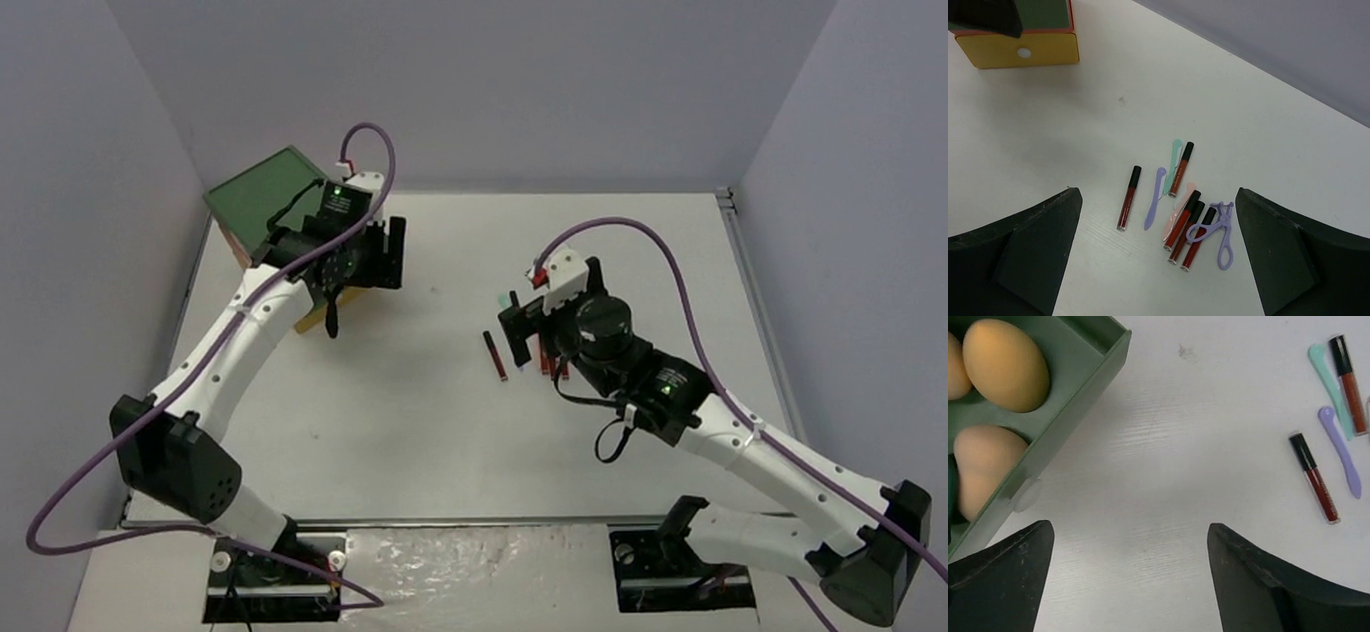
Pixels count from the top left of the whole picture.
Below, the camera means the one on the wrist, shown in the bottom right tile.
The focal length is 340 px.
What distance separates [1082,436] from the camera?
13.68 inches

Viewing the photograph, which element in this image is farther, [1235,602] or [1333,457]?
[1333,457]

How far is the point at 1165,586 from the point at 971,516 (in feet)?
0.779

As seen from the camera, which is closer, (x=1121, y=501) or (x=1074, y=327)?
(x=1074, y=327)

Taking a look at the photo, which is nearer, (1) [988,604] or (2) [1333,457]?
(1) [988,604]

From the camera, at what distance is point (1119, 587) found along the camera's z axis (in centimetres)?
36.1

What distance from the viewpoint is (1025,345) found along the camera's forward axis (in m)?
0.164

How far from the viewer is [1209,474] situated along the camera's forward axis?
36.0cm

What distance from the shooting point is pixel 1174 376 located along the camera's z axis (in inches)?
13.80

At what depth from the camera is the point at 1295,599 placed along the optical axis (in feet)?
0.222

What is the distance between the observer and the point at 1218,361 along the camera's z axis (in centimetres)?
35.3

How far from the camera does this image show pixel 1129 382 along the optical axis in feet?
1.140

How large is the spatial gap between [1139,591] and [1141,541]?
5.5cm

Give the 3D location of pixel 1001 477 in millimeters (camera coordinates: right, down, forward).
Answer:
(-80, 2, 171)

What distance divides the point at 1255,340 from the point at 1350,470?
169 mm

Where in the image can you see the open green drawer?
[1076, 379]

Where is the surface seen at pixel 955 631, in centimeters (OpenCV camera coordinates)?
(-4.5, 3.5, 7.1)

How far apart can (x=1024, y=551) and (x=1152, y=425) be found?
9.98 inches
